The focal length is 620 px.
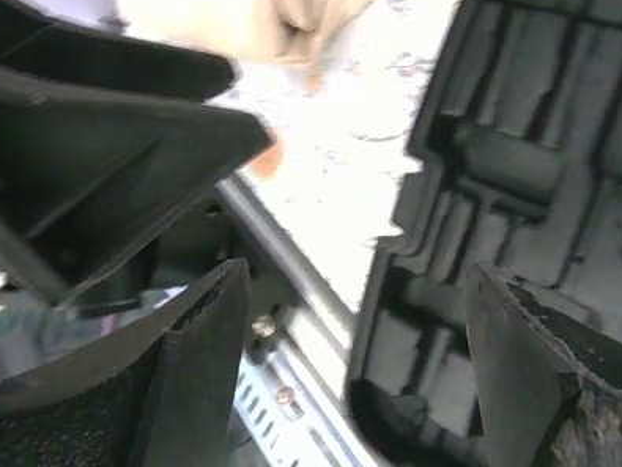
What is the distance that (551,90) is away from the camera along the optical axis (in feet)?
0.827

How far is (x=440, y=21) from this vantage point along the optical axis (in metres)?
0.326

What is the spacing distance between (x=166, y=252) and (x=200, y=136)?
24.3 cm

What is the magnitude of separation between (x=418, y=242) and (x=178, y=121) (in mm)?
138

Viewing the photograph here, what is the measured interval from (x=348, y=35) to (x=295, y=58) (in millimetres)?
37

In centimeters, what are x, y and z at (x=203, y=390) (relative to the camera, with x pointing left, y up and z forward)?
(1.8, -2.7, 11.1)

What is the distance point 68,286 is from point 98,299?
0.202 meters

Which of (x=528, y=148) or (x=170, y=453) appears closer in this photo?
(x=170, y=453)

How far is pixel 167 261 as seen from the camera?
1.402ft

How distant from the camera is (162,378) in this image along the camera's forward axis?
0.090m

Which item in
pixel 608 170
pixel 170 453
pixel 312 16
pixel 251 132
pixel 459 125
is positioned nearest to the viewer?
pixel 170 453

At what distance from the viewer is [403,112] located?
0.347m

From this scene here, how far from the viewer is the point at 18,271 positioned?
18.1 cm

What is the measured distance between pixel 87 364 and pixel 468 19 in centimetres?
22.9

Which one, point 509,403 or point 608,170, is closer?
point 509,403

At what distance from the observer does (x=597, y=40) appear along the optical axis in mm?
237

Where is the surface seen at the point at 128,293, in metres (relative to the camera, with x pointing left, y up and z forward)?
(0.113, -0.037, 0.397)

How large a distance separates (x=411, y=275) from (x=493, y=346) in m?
0.188

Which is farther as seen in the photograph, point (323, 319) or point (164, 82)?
point (323, 319)

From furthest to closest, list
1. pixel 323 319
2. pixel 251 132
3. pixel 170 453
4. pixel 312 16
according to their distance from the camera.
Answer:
pixel 323 319, pixel 312 16, pixel 251 132, pixel 170 453

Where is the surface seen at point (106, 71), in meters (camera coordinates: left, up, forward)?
(0.084, 0.067, 0.256)

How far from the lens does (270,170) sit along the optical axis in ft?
1.436

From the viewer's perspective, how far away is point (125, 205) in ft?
0.644
